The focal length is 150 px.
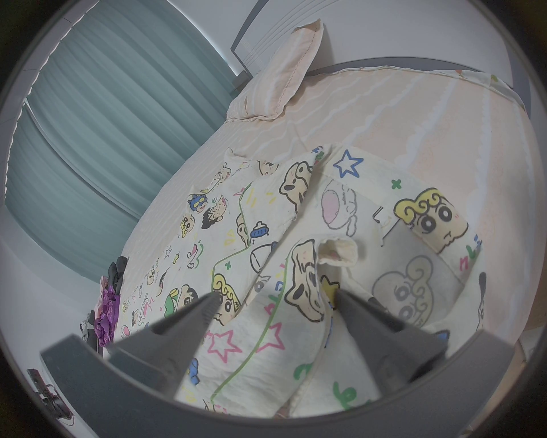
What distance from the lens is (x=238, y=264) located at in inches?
5.20

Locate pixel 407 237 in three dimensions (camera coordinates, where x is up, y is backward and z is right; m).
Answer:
(-0.012, -0.072, 0.084)

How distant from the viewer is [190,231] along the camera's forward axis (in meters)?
0.24

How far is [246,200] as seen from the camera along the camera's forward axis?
16.0cm

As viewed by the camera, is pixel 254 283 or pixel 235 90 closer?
pixel 254 283

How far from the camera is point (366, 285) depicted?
0.255 ft

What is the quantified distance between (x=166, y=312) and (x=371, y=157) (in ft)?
1.02

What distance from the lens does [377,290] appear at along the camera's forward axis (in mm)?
72

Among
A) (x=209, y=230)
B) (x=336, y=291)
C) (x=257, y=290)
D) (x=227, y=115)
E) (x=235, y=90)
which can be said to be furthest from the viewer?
(x=235, y=90)

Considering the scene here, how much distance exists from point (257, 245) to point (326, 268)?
0.06 meters

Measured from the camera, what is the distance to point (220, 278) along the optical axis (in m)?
0.14

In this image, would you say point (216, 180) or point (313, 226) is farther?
point (216, 180)

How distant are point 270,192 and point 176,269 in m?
0.20

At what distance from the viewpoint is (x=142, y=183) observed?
1.15m

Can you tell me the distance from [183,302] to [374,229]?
21.0cm

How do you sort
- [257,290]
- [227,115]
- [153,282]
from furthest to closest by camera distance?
1. [227,115]
2. [153,282]
3. [257,290]

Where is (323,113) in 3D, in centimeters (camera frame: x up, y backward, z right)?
(20.1, -23.7, 9.6)

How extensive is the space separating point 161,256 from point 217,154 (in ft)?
1.18

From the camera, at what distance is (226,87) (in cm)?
109.6

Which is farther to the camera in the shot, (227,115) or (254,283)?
(227,115)

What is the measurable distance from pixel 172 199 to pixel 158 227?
0.427 feet

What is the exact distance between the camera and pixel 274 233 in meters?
0.13

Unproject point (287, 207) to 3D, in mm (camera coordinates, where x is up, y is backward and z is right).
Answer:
(11, -133, 13)
